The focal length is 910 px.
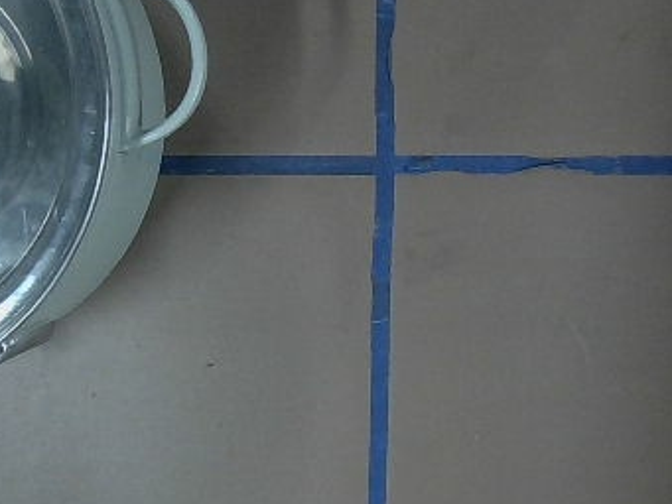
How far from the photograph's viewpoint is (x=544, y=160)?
485 millimetres

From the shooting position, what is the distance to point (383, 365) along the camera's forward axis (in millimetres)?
497

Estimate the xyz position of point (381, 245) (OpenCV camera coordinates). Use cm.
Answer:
(2.4, -0.4, 48.9)

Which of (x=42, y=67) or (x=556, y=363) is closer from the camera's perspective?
(x=42, y=67)

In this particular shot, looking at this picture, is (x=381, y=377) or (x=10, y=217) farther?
(x=381, y=377)

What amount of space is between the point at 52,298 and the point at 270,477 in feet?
0.638

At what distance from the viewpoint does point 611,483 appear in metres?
0.508

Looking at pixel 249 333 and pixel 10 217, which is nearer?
pixel 10 217

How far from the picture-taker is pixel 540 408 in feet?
1.646

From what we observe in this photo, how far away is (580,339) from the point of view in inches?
19.59

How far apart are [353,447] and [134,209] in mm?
189

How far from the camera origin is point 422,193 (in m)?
0.486

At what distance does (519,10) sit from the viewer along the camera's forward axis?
1.560 feet

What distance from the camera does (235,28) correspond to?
1.552ft

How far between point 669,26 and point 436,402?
0.761ft

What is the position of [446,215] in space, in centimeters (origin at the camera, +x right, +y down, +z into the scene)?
(5.9, -1.9, 48.8)

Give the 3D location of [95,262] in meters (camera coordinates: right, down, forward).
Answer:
(-0.103, 0.005, 0.387)

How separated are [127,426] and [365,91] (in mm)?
223

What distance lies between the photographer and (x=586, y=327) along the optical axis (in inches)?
19.56

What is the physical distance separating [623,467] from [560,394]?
0.056 metres

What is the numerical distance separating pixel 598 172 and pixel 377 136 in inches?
4.65
